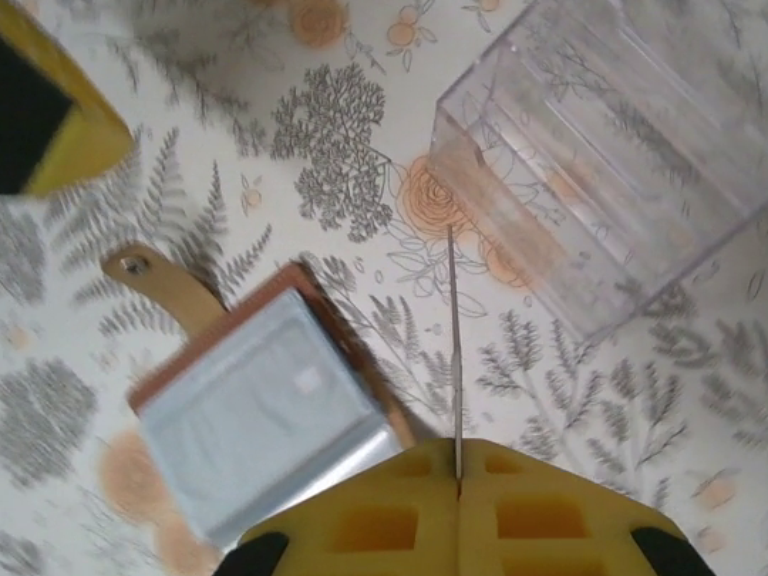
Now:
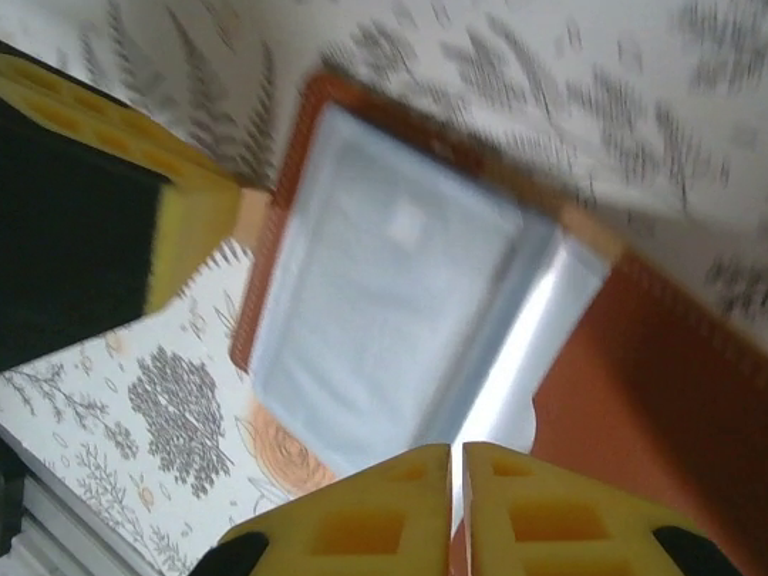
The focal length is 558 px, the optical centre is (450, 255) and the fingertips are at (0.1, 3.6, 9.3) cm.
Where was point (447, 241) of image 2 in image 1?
[327, 401]
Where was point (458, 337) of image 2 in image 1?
[305, 455]
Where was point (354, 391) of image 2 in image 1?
[221, 460]
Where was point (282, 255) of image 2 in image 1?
[214, 352]
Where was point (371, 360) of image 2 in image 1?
[244, 445]
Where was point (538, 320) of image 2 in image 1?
[350, 466]
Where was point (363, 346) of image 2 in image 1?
[243, 435]
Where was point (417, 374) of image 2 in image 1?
[269, 466]
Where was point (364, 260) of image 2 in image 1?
[271, 388]
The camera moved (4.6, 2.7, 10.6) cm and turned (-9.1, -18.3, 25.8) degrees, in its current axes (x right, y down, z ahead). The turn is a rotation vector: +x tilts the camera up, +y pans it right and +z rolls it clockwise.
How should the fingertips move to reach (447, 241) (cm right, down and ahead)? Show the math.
In image 1: (327, 401)
Lens distortion: small
Without the rotation = (327, 401) rotated by (9.1, 18.3, -25.8) degrees = (557, 309)
Parallax in x = 557 − 447 = 110 px
Pixels from centre = 557 − 450 = 107 px
Depth = (focal length × move right − pixels from centre × move ahead) / parallax = (558 × 4.6 − 107 × 10.6) / 110 = (2566.8 − 1134.2) / 110 = 1432.6 / 110 = 13.0 cm
Right of the camera = (x − centre x) × depth / focal length = (447 − 450) × 13.0 / 558 = -0.1 cm
Down from the camera = (y − centre y) × depth / focal length = (241 − 255) × 13.0 / 558 = -0.3 cm
From the fingertips = (right, down, depth) − fingertips = (-0.1, -0.3, 13.0) − (0.1, 3.6, 9.3) = (-0.2, -3.9, 3.7) cm
Between the fingers? no
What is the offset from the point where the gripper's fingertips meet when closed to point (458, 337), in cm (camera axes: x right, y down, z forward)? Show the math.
In image 1: (305, 455)
Lens distortion: small
Without the rotation = (305, 455) rotated by (9.1, 18.3, -25.8) degrees = (560, 362)
Parallax in x = 560 − 458 = 102 px
Pixels from centre = 560 − 450 = 110 px
Depth = (focal length × move right − pixels from centre × move ahead) / parallax = (558 × 4.6 − 110 × 10.6) / 102 = (2566.8 − 1166) / 102 = 1400.8 / 102 = 13.7 cm
Right of the camera = (x − centre x) × depth / focal length = (458 − 450) × 13.7 / 558 = 0.2 cm
Down from the camera = (y − centre y) × depth / focal length = (337 − 255) × 13.7 / 558 = 2.0 cm
From the fingertips = (right, down, depth) − fingertips = (0.2, 2.0, 13.7) − (0.1, 3.6, 9.3) = (0.1, -1.6, 4.4) cm
Between the fingers? no
